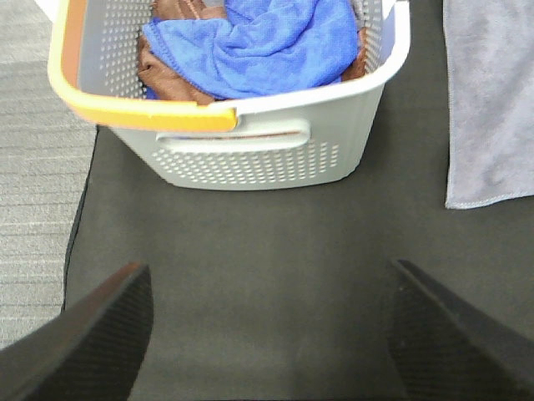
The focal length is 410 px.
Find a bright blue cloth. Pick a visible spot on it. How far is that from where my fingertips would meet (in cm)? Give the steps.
Where the fingertips would meet: pixel (265, 290), depth ~ 12.1 cm
Bright blue cloth: pixel (259, 43), depth ~ 43.8 cm
Forward = object depth - fingertip depth = 43.8 - 12.1 = 31.7 cm
Right of the fingertips ~ -0.6 cm
Down from the fingertips ~ -17.9 cm
Straight-line distance = sqrt(forward**2 + right**2 + down**2) = sqrt(31.7**2 + (-0.6)**2 + (-17.9)**2) = 36.4 cm
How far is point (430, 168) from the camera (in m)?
0.44
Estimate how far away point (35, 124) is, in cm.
135.2
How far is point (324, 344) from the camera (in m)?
0.39
